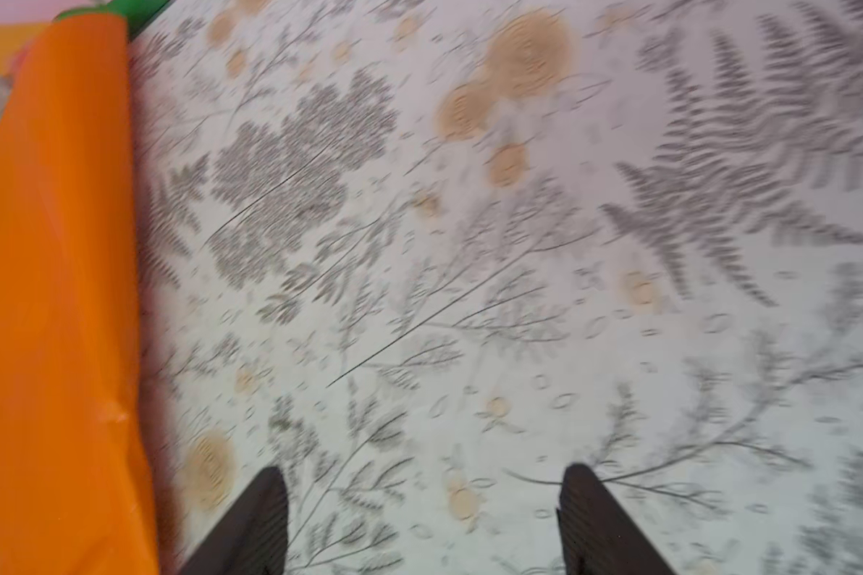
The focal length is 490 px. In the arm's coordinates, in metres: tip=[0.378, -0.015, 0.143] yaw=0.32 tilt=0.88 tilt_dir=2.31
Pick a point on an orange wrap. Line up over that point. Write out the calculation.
Orange wrap: at (23, 269)
Spot straight below the gripper: (556, 435)
Error right in the image ≈ -0.351 m
Error up in the image ≈ 0.094 m
Image right, in the arm's axes = (cos(yaw), sin(yaw)) = (cos(0.32), sin(0.32)) = (0.949, 0.315)
Image up, in the arm's axes = (-sin(yaw), cos(yaw)) = (-0.315, 0.949)
Move = error right * image right + error up * image up = -0.351 * (0.949, 0.315) + 0.094 * (-0.315, 0.949) = (-0.363, -0.021) m
Target = tip + move = (0.378, -0.015) + (-0.363, -0.021) = (0.015, -0.036) m
Length of the move = sqrt((-0.363)^2 + (-0.021)^2) = 0.364 m
Lined up to begin with (within 0.02 m)? 0.364 >= 0.02, so no
